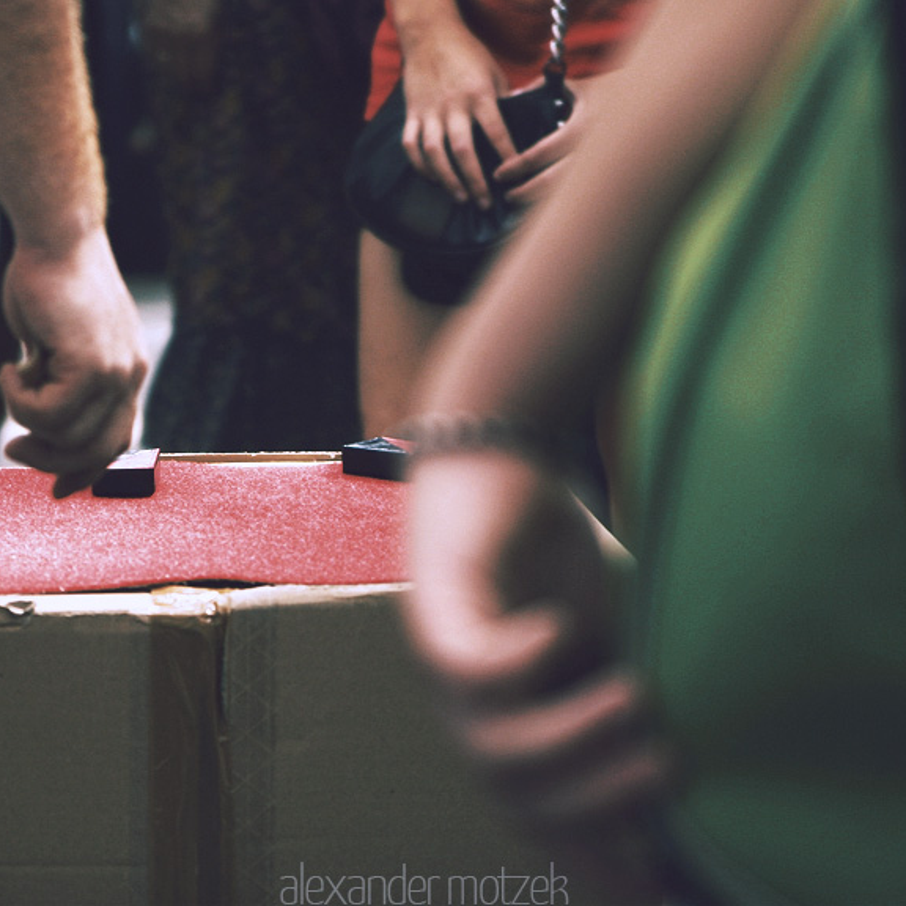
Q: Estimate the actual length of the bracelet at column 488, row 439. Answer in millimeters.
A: approximately 59 mm
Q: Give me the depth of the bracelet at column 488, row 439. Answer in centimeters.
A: approximately 75.3 cm
